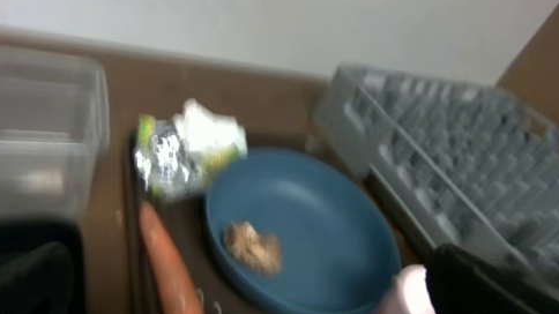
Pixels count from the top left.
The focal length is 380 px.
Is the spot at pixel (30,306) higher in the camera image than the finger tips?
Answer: No
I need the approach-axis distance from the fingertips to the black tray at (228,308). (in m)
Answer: About 0.150 metres
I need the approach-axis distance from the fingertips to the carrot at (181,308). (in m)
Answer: About 0.122 metres
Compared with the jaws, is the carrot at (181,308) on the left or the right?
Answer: Left
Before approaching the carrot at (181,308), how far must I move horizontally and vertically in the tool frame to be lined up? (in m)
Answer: Left 0.052 metres, then down 0.171 metres
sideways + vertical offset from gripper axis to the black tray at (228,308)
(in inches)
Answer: Left 0.8 inches, then down 8.1 inches
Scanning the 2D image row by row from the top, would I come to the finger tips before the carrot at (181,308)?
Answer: Yes
